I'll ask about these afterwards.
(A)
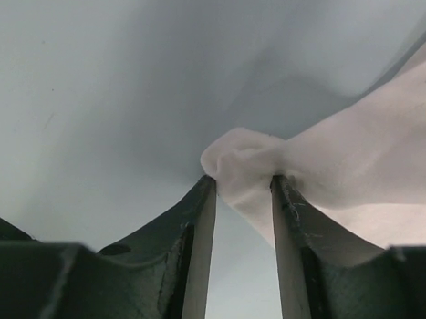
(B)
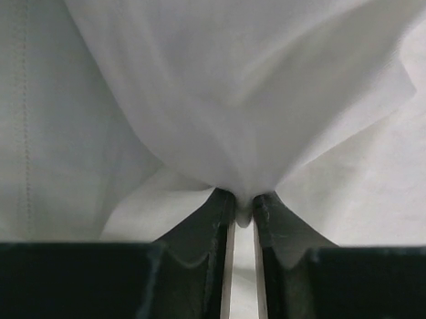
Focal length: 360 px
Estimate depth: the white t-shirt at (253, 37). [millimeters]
115 millimeters

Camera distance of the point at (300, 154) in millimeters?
131 millimeters

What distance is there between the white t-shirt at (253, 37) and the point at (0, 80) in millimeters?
84 millimeters

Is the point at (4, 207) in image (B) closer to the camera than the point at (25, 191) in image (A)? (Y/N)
Y

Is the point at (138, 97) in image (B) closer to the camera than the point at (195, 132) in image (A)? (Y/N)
Y

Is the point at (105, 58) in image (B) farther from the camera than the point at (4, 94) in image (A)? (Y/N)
N

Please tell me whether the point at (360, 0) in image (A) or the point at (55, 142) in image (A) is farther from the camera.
The point at (55, 142) in image (A)

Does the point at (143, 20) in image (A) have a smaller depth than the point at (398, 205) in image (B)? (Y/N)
Y

